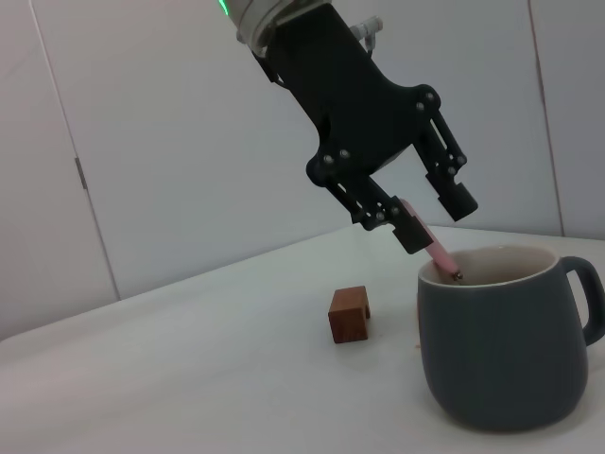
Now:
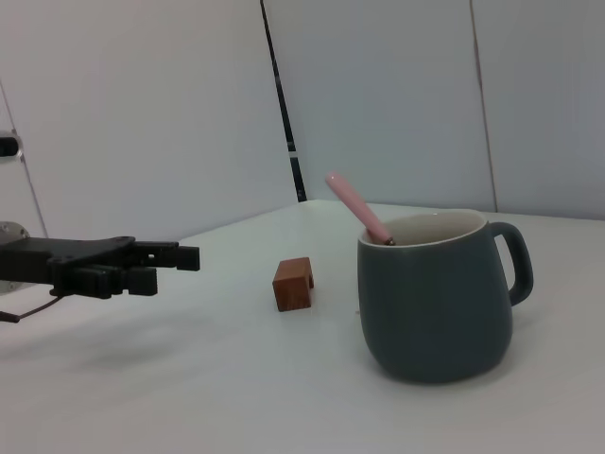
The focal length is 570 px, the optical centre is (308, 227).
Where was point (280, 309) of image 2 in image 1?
[336, 341]
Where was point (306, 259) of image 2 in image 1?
[362, 288]
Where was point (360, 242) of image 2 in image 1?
[422, 280]
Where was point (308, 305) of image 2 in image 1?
[365, 336]
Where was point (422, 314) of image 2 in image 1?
[488, 358]
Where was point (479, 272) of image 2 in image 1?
[552, 315]
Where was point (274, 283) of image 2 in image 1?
[330, 314]
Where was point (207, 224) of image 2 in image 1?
[261, 246]
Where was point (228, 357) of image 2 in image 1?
[283, 391]
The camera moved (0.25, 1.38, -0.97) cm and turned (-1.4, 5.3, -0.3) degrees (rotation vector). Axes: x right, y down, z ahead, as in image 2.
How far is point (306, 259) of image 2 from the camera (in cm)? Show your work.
In image 1: (362, 288)
Lens distortion: small
With the camera's turn undone = (362, 288) rotated by (1.4, -5.3, 0.3) degrees = (309, 274)
Disparity in y = 274 - 259 = 15 px
Pixels from centre = 274 - 227 = 47 px
Depth = (focal length * move down - pixels from centre * move ahead) / disparity = (570 * 1.38 - 47 * (-0.97)) / 15 = (786.6 - (-45.59)) / 15 = 832.19 / 15 = 55.5 cm
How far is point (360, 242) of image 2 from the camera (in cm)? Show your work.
In image 1: (422, 280)
Lens distortion: small
With the camera's turn undone = (422, 280) rotated by (1.4, -5.3, 0.3) degrees = (368, 266)
Disparity in y = 266 - 242 = 24 px
Pixels from centre = 266 - 227 = 39 px
Depth = (focal length * move down - pixels from centre * move ahead) / disparity = (570 * 1.38 - 39 * (-0.97)) / 24 = (786.6 - (-37.83)) / 24 = 824.43 / 24 = 34.4 cm
